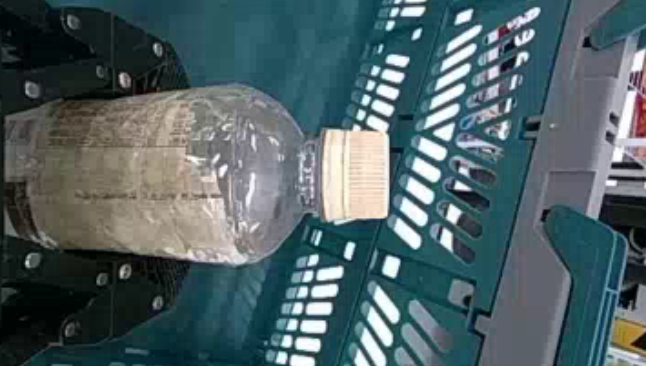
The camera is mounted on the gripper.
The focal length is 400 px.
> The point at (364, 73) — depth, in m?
I'd say 0.356 metres.
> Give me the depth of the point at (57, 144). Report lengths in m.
Its depth is about 0.139 metres.
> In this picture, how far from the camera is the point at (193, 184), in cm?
The point at (193, 184) sits about 12.2 centimetres away.
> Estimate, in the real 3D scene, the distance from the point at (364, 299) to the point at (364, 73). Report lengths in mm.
Approximately 203 millimetres.
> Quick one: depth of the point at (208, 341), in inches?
The camera is 12.9 inches from the point at (208, 341).
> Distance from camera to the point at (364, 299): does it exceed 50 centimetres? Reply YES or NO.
NO.
